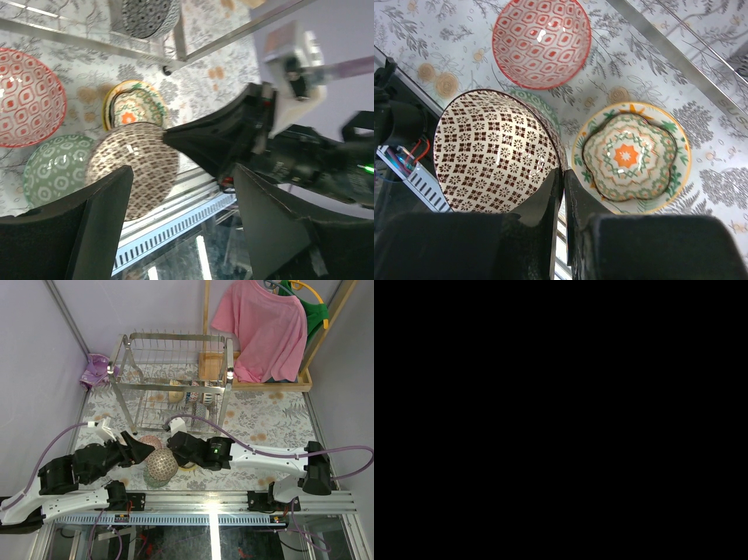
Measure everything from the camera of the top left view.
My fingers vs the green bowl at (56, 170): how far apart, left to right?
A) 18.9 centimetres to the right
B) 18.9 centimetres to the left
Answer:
B
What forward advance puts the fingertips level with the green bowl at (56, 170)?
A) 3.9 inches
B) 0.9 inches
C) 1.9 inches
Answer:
A
